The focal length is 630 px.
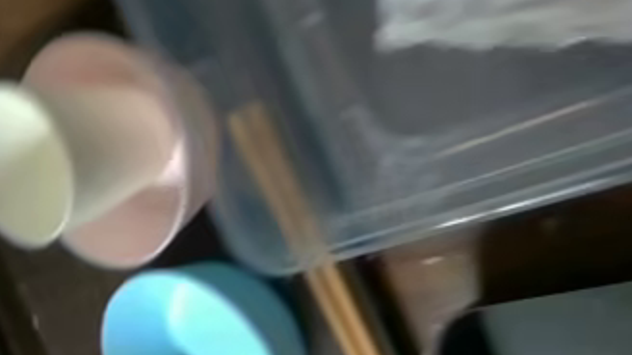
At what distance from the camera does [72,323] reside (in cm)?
43.3

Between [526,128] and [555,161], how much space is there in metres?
0.02

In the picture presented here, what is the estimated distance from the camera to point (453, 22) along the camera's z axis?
0.795 feet

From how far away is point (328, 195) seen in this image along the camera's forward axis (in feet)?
0.99

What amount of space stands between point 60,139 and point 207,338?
16.2 cm

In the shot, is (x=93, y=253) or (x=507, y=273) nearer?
(x=507, y=273)

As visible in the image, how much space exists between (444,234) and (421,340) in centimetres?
5.7

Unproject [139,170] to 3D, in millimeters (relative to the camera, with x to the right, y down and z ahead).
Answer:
(-90, -3, 311)

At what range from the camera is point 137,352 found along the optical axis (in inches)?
14.22

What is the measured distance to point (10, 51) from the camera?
1.297 feet

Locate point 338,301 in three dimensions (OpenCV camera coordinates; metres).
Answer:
(0.011, 0.063, 0.317)

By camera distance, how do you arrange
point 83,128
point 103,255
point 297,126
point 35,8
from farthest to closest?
1. point 35,8
2. point 103,255
3. point 297,126
4. point 83,128

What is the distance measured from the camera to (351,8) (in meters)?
0.28

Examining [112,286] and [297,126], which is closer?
[297,126]

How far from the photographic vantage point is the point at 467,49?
258 millimetres

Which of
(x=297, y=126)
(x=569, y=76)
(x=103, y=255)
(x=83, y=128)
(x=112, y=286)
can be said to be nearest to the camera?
(x=569, y=76)

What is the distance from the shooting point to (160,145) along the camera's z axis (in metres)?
0.33

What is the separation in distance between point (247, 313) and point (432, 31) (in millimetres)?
154

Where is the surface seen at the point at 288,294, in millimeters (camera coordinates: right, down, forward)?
(-16, 63, 334)

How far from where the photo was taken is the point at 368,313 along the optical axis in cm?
31.1

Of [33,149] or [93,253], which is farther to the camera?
[93,253]

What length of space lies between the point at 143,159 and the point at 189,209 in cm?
3.5

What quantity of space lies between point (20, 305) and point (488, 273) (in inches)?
13.87
